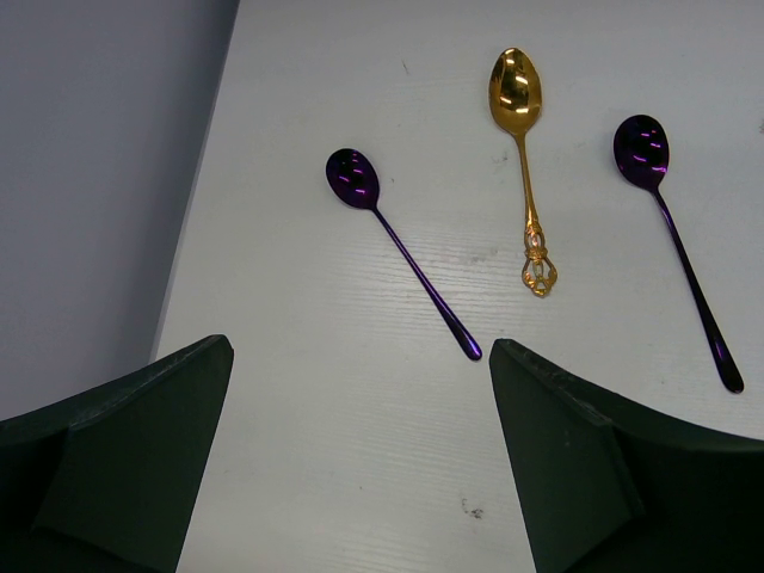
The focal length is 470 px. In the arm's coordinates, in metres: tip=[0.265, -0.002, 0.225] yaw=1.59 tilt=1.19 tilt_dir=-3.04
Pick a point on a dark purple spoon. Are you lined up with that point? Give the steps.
Dark purple spoon: at (351, 176)
Going straight down, the gripper lands at: (427, 400)
Gap right in the picture ~ -0.056 m
Gap up in the picture ~ 0.180 m
Picture right, in the arm's axes = (cos(yaw), sin(yaw)) = (cos(1.59), sin(1.59)) = (-0.019, 1.000)
Picture up, in the arm's axes = (-sin(yaw), cos(yaw)) = (-1.000, -0.019)
Move = gap right * picture right + gap up * picture up = -0.056 * (-0.019, 1.000) + 0.180 * (-1.000, -0.019) = (-0.179, -0.059) m
New position = tip + move = (0.265, -0.002) + (-0.179, -0.059) = (0.086, -0.061) m
Distance to move = sqrt((-0.179)**2 + (-0.059)**2) = 0.188 m
Lined up (within 0.02 m)? 0.188 >= 0.02, so no
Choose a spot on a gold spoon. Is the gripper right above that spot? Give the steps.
Gold spoon: at (516, 84)
Going straight down, the gripper lands at: (427, 400)
Gap right in the picture ~ 0.082 m
Gap up in the picture ~ 0.243 m
Picture right, in the arm's axes = (cos(yaw), sin(yaw)) = (cos(1.59), sin(1.59)) = (-0.019, 1.000)
Picture up, in the arm's axes = (-sin(yaw), cos(yaw)) = (-1.000, -0.019)
Move = gap right * picture right + gap up * picture up = 0.082 * (-0.019, 1.000) + 0.243 * (-1.000, -0.019) = (-0.245, 0.077) m
New position = tip + move = (0.265, -0.002) + (-0.245, 0.077) = (0.020, 0.075) m
Distance to move = sqrt((-0.245)**2 + 0.077**2) = 0.257 m
Lined up (within 0.02 m)? 0.257 >= 0.02, so no
